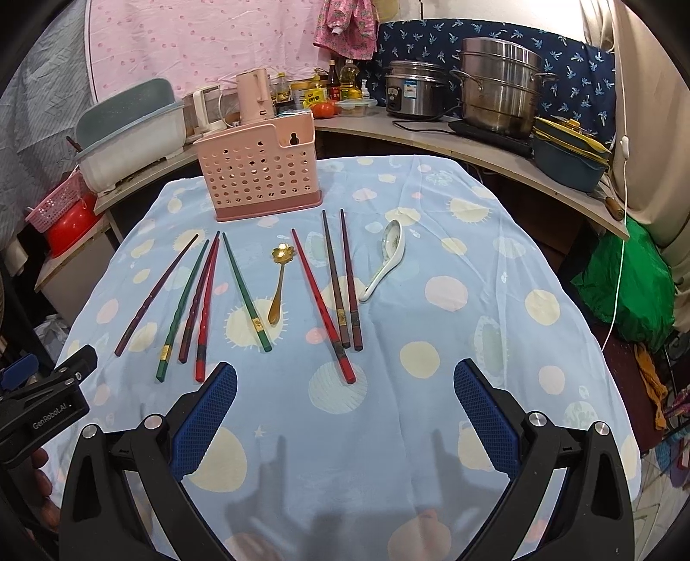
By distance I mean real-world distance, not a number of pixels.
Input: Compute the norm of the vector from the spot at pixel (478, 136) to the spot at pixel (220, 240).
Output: 775 millimeters
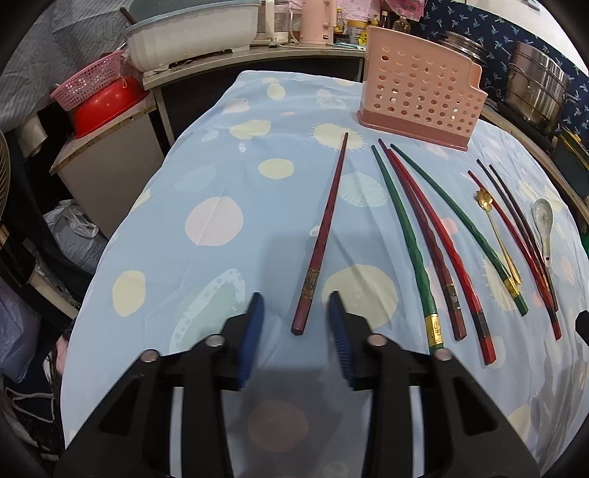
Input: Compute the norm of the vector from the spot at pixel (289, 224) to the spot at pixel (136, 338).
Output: 133 millimeters
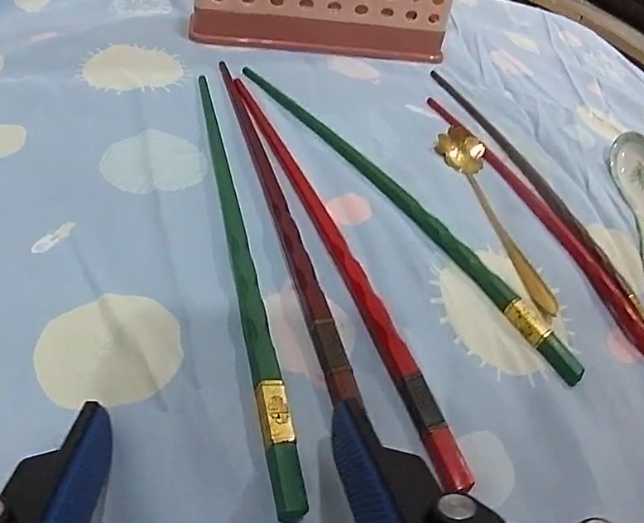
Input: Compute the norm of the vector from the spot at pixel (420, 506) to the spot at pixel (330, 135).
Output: 194 millimeters
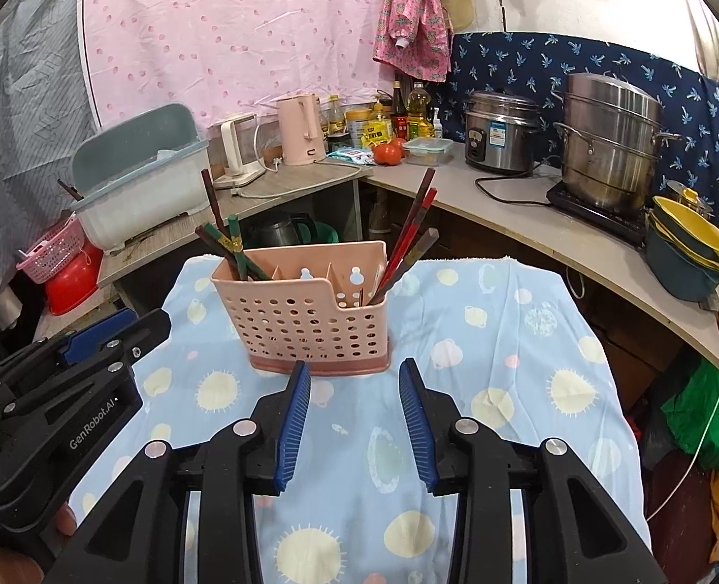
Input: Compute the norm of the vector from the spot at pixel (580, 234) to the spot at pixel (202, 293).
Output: 791 millimeters
